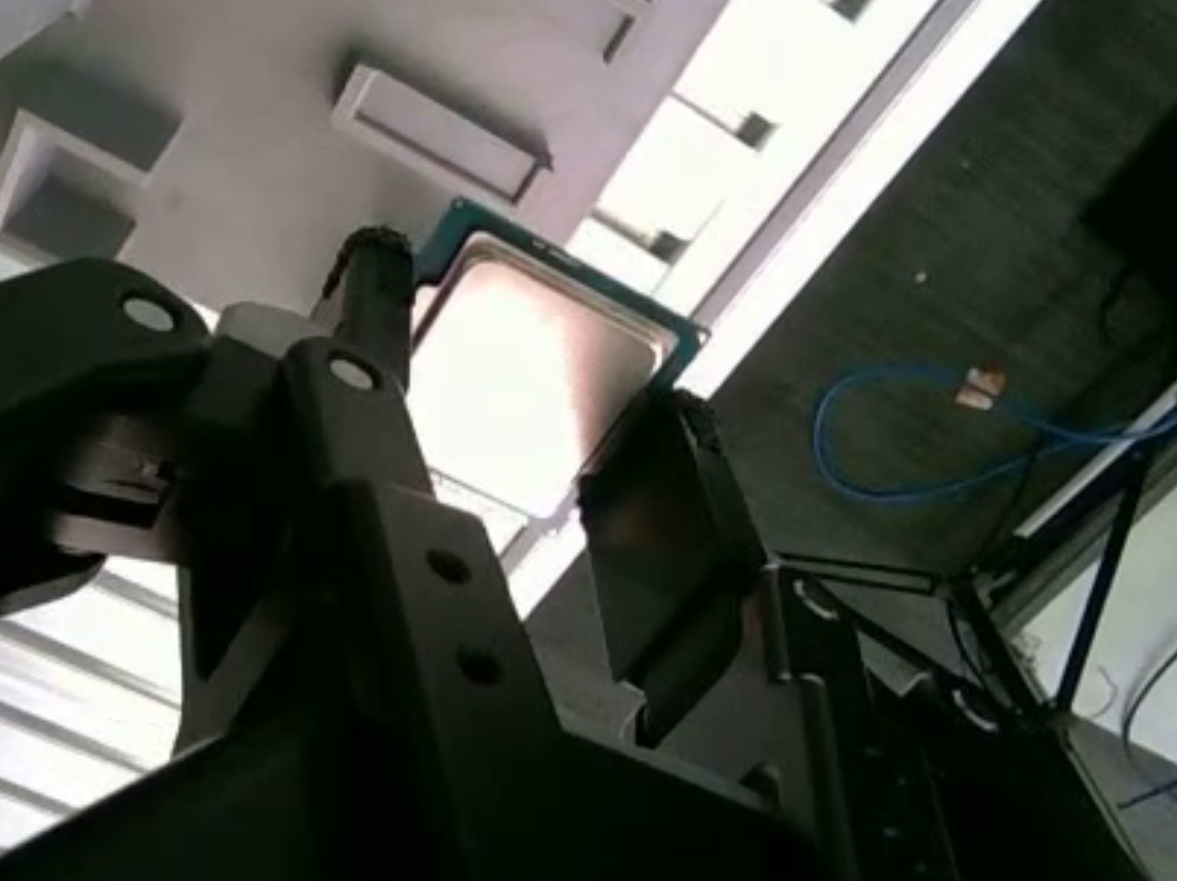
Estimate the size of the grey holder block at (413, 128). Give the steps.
Physical size: about 5.5 cm
Endpoints: (342, 89), (526, 192)
Size in the image = sqrt((526 - 342)^2 + (192 - 89)^2) = 211 px
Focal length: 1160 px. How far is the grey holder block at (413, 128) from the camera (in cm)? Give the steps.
Depth = focal length * physical size / size in the image = 1160 * 5.5 / 211 = 30.2 cm
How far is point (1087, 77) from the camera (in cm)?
111.9
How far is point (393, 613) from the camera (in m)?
0.081
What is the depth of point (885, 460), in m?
1.377
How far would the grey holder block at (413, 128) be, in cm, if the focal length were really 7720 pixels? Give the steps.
Depth = focal length * physical size / size in the image = 7720 * 5.5 / 211 = 201.2 cm
